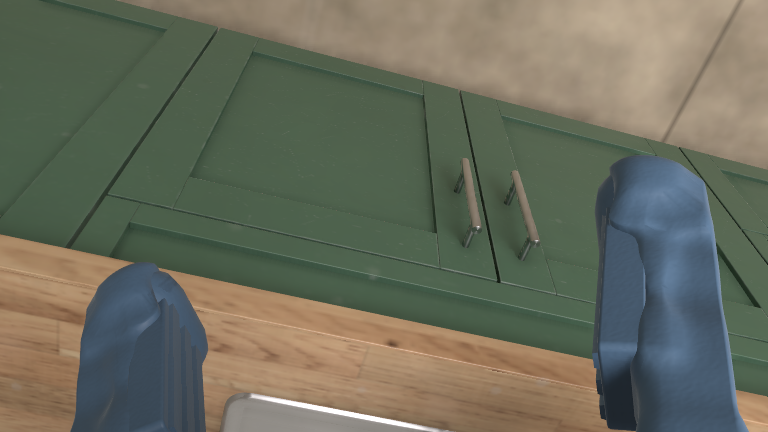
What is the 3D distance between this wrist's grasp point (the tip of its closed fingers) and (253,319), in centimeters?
47.2

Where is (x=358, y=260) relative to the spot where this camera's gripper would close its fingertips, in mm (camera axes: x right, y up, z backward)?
(-29, -41, -626)

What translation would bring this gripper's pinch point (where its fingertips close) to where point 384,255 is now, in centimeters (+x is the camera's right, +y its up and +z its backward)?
(0.0, -3.7, -64.7)

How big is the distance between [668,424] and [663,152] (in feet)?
4.288

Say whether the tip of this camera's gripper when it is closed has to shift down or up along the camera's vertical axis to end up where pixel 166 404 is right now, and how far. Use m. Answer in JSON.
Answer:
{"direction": "down", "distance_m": 0.019}

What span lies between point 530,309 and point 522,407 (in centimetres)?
15.2

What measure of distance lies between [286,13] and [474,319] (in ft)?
2.791

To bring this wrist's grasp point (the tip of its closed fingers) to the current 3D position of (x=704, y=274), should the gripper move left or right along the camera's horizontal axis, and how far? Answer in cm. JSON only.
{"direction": "right", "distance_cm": 4.2}

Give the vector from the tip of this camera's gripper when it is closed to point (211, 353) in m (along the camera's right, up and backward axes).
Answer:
(-0.152, -0.113, -0.474)

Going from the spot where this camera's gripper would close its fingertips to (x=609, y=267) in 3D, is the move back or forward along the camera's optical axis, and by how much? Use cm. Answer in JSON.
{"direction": "back", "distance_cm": 2.9}

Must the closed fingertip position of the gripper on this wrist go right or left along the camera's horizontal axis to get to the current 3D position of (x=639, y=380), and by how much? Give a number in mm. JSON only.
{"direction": "right", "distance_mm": 29}

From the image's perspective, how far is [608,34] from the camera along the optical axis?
1.359m

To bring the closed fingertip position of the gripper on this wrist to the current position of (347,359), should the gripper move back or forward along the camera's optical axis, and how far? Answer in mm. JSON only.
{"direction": "forward", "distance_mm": 476}

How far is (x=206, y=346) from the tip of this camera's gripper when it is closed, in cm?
3.8

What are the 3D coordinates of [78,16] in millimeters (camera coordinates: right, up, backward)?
(-497, 324, -1104)

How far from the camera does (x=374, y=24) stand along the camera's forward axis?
1.354 meters

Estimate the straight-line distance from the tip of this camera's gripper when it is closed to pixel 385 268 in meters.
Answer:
0.629

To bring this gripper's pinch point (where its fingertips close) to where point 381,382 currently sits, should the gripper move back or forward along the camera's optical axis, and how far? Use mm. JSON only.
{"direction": "forward", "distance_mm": 491}

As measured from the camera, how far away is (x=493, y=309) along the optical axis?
75.3cm

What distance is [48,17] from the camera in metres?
1.071
